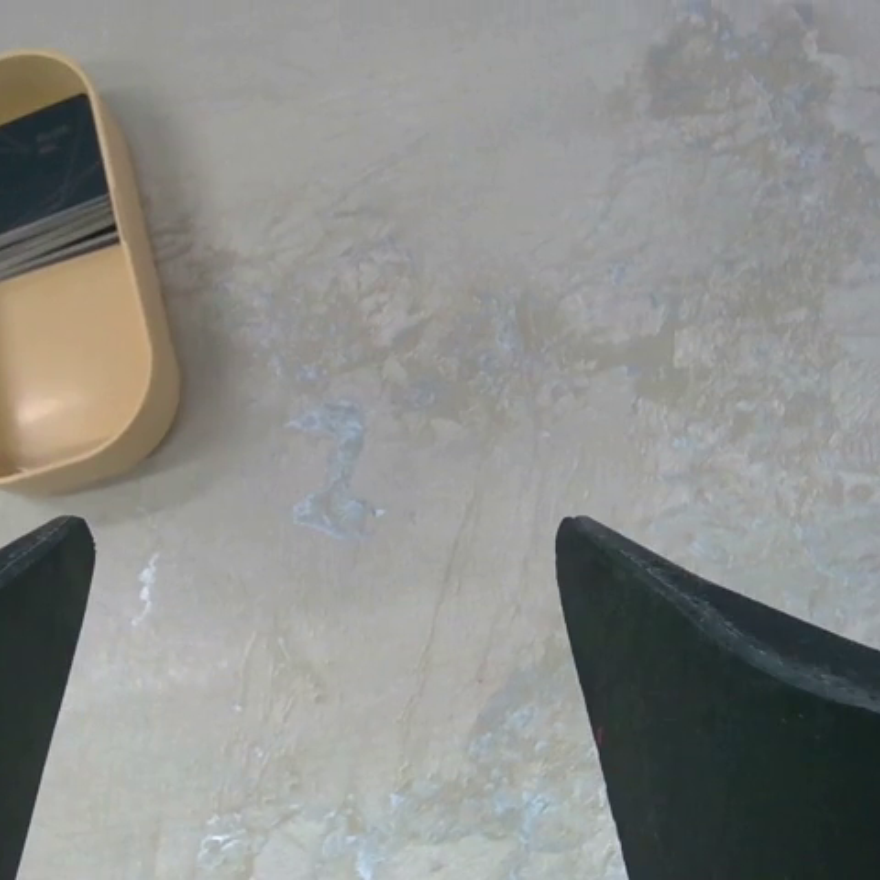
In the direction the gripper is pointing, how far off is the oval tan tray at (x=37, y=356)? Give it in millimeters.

roughly 173 mm

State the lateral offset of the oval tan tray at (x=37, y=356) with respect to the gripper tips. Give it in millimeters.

129 mm to the left

